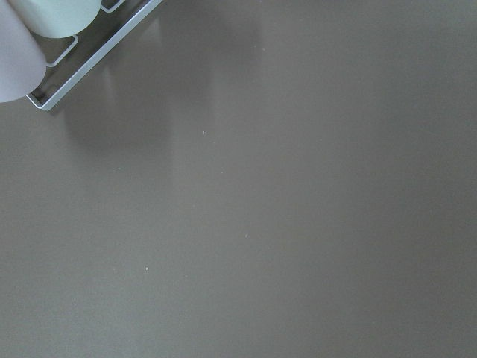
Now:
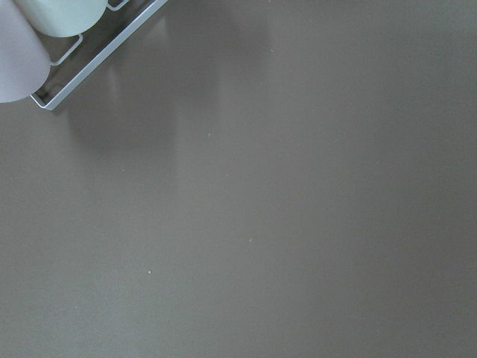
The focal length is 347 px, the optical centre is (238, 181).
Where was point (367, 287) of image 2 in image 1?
[465, 220]
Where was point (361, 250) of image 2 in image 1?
[457, 187]
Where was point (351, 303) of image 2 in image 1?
[453, 236]
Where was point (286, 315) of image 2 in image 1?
[396, 251]
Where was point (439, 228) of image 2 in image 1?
out of view
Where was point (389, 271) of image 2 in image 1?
out of view
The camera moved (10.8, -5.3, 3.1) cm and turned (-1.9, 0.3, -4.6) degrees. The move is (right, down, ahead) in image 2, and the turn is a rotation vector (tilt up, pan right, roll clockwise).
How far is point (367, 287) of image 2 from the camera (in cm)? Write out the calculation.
In image 1: (465, 220)
Lens distortion: small
With the camera's turn undone = (465, 220) rotated by (1.9, -0.3, 4.6) degrees = (458, 226)
Shift in x = 458 - 367 = 91 px
Pixels from centre = 458 - 238 = 220 px
Depth = (focal length * move right - pixels from centre * move ahead) / shift = (347 * 10.8 - 220 * 3.1) / 91 = (3747.6 - 682) / 91 = 3065.6 / 91 = 33.7 cm
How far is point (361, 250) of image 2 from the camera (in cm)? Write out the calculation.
In image 1: (457, 187)
Lens distortion: small
With the camera's turn undone = (457, 187) rotated by (1.9, -0.3, 4.6) degrees = (454, 193)
Shift in x = 454 - 361 = 93 px
Pixels from centre = 454 - 238 = 216 px
Depth = (focal length * move right - pixels from centre * move ahead) / shift = (347 * 10.8 - 216 * 3.1) / 93 = (3747.6 - 669.6) / 93 = 3078 / 93 = 33.1 cm
